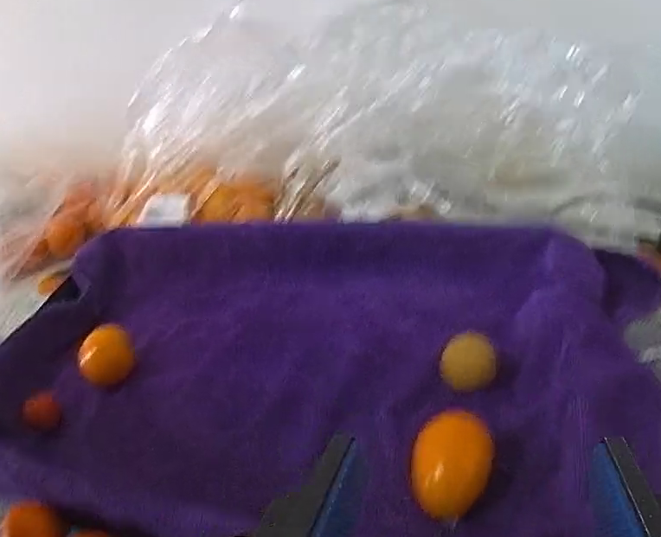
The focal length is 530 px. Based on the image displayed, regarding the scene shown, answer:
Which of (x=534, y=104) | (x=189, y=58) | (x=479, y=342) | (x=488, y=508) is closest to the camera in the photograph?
(x=488, y=508)

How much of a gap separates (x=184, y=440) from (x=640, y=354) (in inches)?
9.18

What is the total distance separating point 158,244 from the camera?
0.372 m

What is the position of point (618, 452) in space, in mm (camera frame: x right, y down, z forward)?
(54, 36, 88)

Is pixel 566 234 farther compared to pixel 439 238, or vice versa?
pixel 439 238

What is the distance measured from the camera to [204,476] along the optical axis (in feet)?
0.749

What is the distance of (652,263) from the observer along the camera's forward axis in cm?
26.2

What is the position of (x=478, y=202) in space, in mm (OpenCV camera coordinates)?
(99, -45, 350)

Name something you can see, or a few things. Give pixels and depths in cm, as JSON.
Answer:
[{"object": "purple towel", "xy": [312, 348], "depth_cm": 28.6}]

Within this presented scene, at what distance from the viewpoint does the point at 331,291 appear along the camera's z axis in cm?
32.6

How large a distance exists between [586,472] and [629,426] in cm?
4.3

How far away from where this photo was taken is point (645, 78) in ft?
1.260

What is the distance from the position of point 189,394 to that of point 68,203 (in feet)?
0.944

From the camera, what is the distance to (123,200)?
1.486 ft

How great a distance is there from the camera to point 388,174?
1.192 ft

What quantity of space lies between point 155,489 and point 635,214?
0.358m

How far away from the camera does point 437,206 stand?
0.344 meters

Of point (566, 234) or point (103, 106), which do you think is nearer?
point (566, 234)
